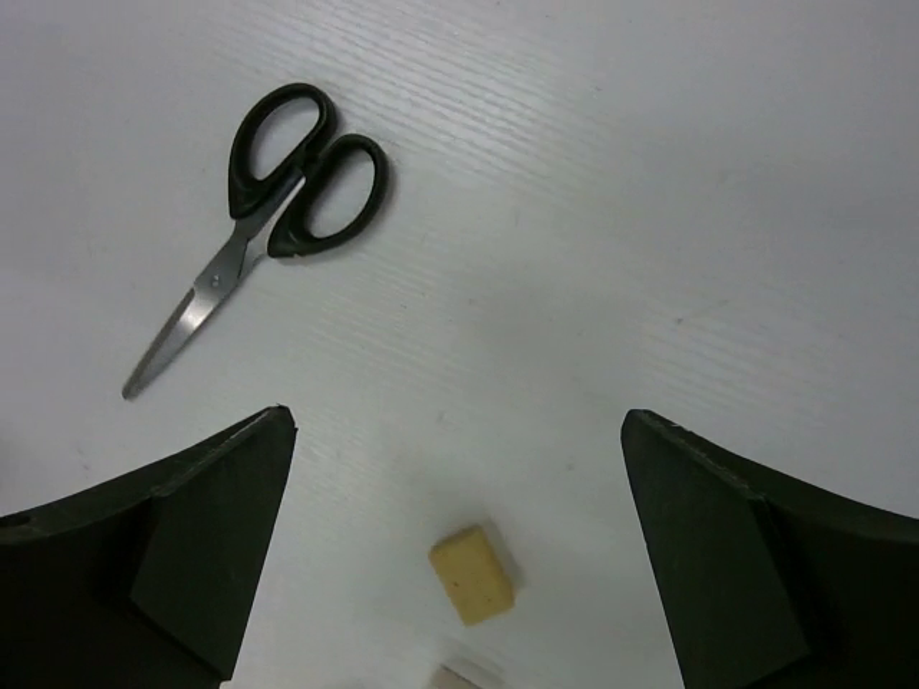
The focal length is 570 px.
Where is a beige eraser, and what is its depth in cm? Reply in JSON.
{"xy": [477, 584], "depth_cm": 21.8}
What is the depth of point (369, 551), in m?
0.236
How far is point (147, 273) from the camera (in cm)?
24.1
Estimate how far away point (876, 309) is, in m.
0.196
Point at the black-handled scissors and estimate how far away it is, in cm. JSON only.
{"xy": [292, 187], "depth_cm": 22.2}
